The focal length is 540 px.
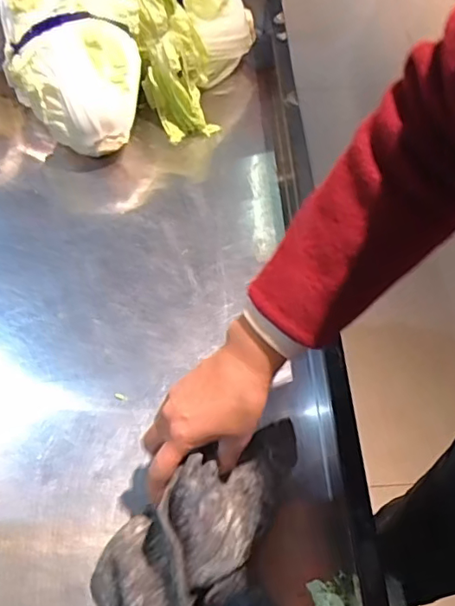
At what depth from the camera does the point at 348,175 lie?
0.36 m

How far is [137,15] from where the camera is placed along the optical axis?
2.690 feet

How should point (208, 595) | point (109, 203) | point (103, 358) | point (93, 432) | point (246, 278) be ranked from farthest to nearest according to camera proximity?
1. point (109, 203)
2. point (246, 278)
3. point (103, 358)
4. point (93, 432)
5. point (208, 595)

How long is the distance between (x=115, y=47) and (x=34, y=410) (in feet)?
1.63

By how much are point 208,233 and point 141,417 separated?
0.28 metres

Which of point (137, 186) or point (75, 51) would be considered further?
point (137, 186)

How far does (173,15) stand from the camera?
824mm

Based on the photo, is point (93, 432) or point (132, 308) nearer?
point (93, 432)

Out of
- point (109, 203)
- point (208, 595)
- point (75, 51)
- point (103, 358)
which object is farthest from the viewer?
point (109, 203)

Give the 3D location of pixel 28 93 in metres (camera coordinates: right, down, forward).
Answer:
(-0.256, -0.260, 0.777)

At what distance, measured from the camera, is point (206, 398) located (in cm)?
40.2

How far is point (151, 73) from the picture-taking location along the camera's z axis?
84.4cm

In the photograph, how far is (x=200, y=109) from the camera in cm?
86.3

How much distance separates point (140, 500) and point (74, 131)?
50.4cm

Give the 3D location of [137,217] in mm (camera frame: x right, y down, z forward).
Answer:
(-117, -104, 747)

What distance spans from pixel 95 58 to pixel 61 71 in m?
0.05

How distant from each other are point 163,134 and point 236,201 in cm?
21.7

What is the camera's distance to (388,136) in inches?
13.65

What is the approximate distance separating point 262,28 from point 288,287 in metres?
0.80

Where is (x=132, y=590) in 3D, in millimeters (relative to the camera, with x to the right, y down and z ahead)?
(-76, 229, 398)

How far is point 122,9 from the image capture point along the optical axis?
801 millimetres

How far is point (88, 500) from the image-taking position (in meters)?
0.50
